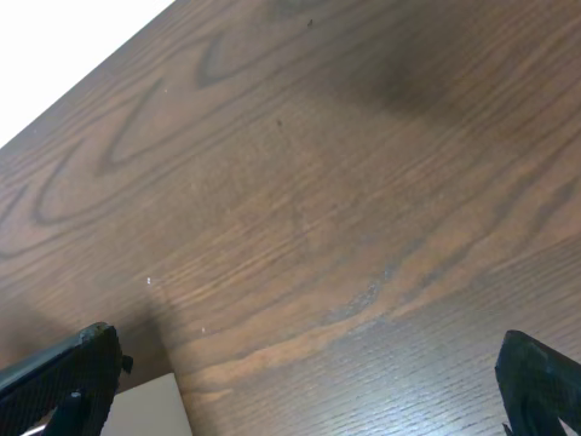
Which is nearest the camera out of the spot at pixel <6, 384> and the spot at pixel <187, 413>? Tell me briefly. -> The spot at pixel <6, 384>.
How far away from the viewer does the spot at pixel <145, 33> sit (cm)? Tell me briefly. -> 39.0 cm or so.
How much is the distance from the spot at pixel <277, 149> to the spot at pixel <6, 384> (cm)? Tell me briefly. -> It's about 26.8 cm.
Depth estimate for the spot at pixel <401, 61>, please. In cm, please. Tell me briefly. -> Estimated at 28.8 cm.
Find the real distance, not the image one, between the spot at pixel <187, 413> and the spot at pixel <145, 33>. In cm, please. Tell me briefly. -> Roughly 35.7 cm in a straight line.
